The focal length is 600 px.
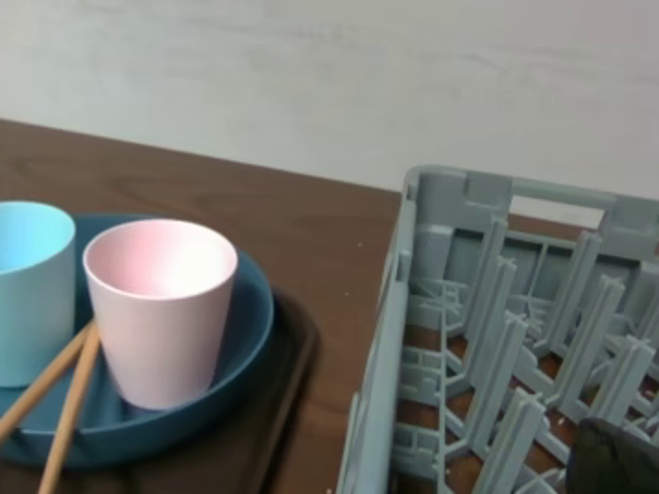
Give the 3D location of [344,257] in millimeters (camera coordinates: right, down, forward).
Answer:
(10, 8, 491)

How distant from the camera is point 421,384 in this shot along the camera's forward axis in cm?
34.9

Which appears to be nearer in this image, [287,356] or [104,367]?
[104,367]

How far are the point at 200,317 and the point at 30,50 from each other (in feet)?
1.67

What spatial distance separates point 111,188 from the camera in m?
0.55

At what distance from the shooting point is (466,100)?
56.2cm

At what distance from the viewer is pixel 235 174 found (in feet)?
1.99

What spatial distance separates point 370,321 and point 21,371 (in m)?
0.22

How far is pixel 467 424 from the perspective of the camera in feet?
1.04

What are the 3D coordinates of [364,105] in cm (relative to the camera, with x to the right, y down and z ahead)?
(3.2, -13.5, 58.3)

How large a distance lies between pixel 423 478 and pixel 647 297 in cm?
21.4

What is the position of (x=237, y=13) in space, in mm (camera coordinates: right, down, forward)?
(-89, -222, 565)

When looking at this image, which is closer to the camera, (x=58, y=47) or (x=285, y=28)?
(x=285, y=28)

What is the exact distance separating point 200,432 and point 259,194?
0.30m

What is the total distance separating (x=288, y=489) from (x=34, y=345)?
0.482ft

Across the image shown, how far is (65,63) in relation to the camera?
624 millimetres

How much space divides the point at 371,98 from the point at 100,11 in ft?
0.95

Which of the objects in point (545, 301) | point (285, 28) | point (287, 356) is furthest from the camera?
point (285, 28)

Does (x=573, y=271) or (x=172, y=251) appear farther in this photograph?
(x=573, y=271)

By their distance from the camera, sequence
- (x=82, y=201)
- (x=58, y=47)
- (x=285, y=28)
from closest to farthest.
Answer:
(x=82, y=201)
(x=285, y=28)
(x=58, y=47)

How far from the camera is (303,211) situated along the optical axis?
1.813 feet

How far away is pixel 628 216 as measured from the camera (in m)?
0.39

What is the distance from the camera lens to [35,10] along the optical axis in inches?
23.77
